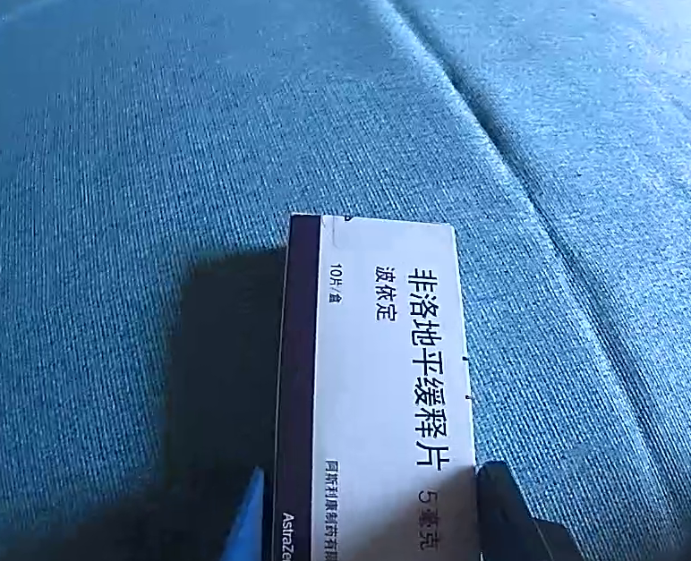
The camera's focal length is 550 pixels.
Prompt: How far does the camera sit from the spot at (126, 145) (cm)? Just the number.
Response: 17.8

Prompt: How far does the camera sit from the spot at (685, 248) (cm)? Just the number.
Response: 17.5

Prompt: How far does the camera sit from the spot at (373, 105) (cm)? Just the number.
Response: 19.6

Prompt: How far does the camera sit from the spot at (120, 410) (cm)? Just the number.
Response: 13.0

Prompt: How far does the camera sit from the spot at (178, 1) (cm)? Just the number.
Response: 23.1

